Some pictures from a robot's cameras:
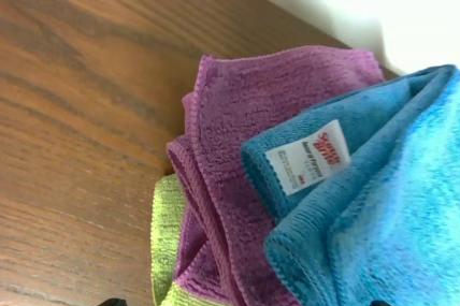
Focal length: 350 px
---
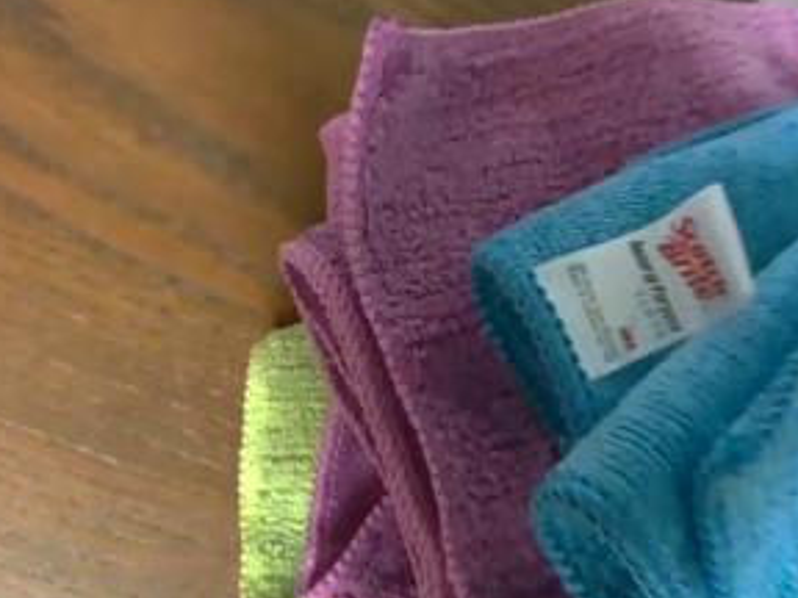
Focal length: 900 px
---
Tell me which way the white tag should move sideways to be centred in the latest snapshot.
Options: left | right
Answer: left
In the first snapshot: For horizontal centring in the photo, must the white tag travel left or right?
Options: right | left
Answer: left
